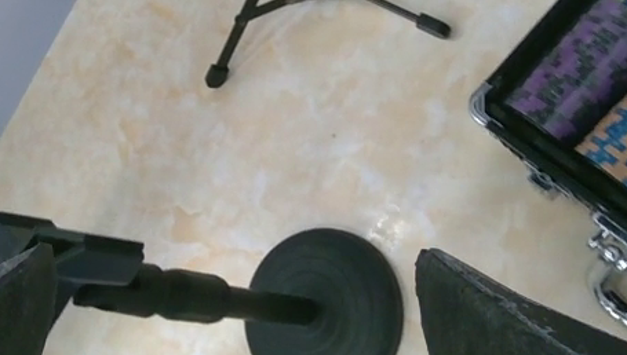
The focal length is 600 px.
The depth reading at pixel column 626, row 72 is 29.5 cm.
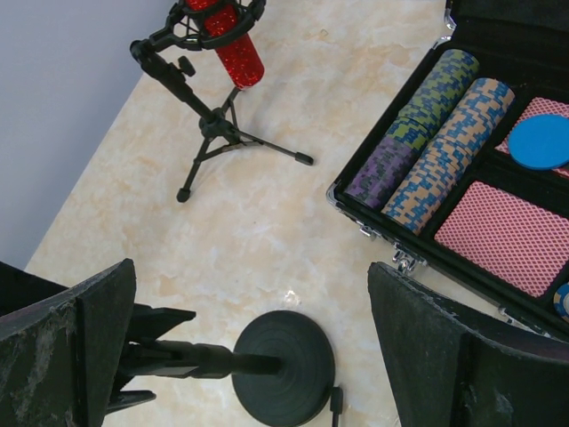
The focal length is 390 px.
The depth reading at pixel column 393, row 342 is 12.2 cm.
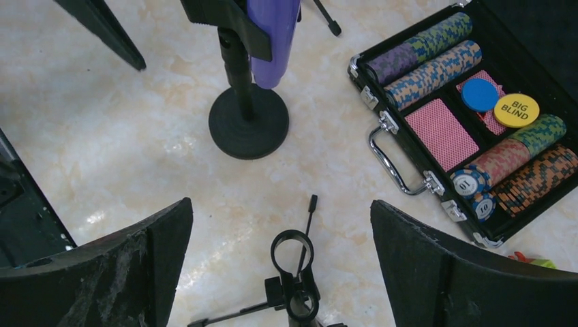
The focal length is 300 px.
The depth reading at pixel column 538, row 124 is 38.2 cm.
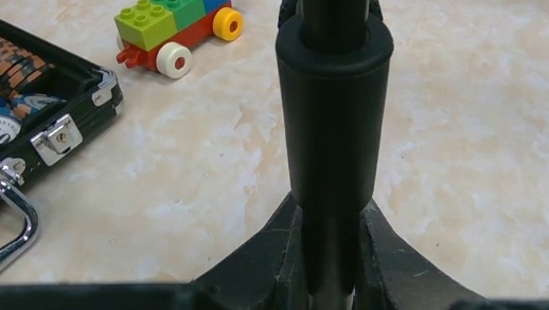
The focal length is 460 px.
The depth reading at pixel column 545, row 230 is 26.8 cm.
